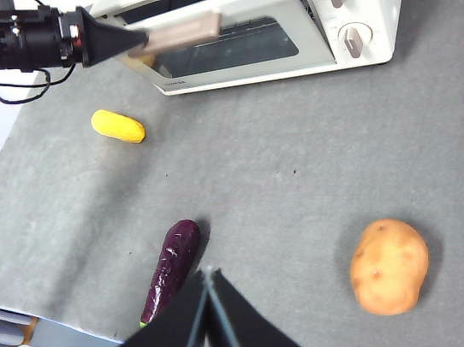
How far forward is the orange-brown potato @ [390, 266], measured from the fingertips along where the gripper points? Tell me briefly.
Estimated 19 centimetres.

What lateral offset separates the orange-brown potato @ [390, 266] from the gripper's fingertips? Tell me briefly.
16 centimetres right, roughly.

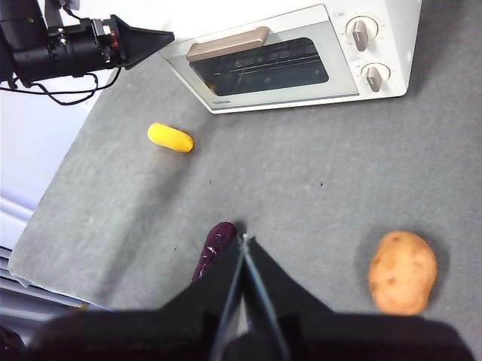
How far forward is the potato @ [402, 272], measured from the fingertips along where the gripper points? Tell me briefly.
Estimated 18 centimetres.

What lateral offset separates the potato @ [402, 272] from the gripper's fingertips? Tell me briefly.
16 centimetres right, roughly.

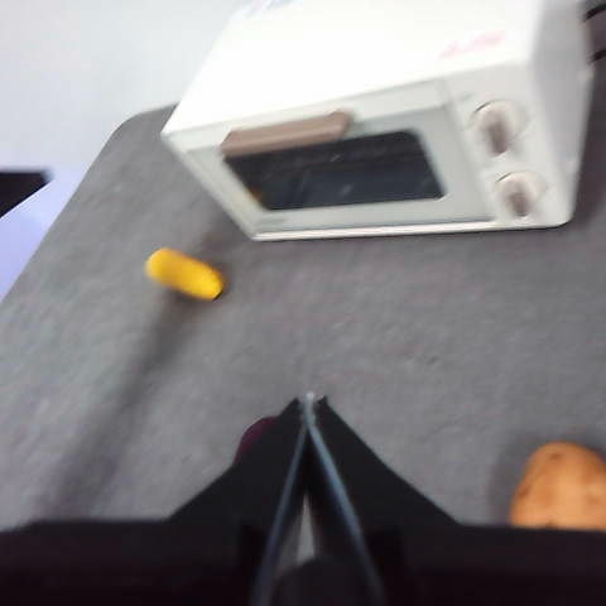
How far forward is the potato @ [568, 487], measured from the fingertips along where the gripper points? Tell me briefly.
Estimated 18 centimetres.

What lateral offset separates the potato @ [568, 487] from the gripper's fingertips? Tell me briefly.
16 centimetres right, roughly.

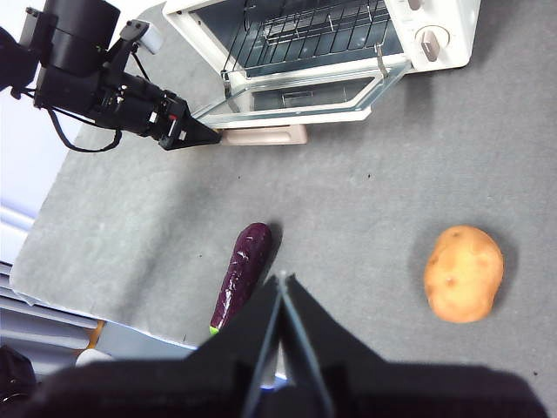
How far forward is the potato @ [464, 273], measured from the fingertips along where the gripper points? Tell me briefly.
Estimated 19 centimetres.

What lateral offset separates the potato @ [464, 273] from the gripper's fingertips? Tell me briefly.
16 centimetres right, roughly.

